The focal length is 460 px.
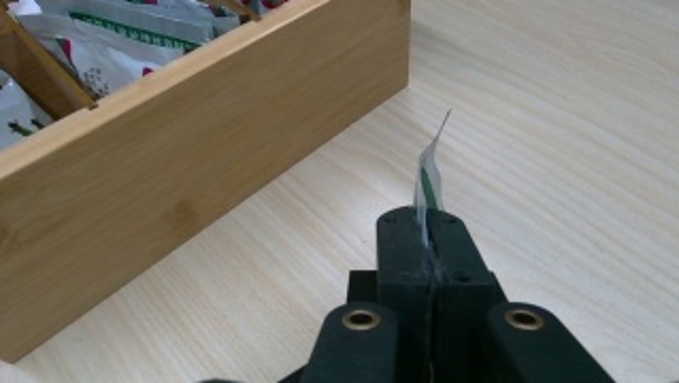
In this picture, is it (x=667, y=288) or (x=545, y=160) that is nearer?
(x=667, y=288)

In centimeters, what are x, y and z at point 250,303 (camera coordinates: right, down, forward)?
(-3.7, 4.7, 19.3)

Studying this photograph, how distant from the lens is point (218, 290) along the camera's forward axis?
0.20 m

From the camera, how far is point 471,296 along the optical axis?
0.08m

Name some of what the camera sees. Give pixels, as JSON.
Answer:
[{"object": "sachet", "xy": [431, 177]}]

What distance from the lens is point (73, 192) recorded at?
16.5 centimetres

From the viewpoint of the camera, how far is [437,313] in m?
0.08

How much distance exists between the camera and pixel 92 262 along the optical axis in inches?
7.33

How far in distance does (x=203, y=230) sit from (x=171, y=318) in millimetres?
43

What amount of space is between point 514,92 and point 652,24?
0.12 m

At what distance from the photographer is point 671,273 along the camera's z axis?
7.21 inches

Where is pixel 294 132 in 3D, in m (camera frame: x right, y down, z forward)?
(-0.021, -0.028, 0.226)

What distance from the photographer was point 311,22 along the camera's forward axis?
19.6cm

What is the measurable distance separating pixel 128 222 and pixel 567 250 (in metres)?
0.18

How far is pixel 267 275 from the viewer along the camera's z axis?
7.91 inches

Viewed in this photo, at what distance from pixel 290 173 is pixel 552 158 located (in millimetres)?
133

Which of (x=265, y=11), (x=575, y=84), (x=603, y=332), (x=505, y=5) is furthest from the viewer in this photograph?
(x=505, y=5)

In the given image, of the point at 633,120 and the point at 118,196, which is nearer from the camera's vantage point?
the point at 118,196
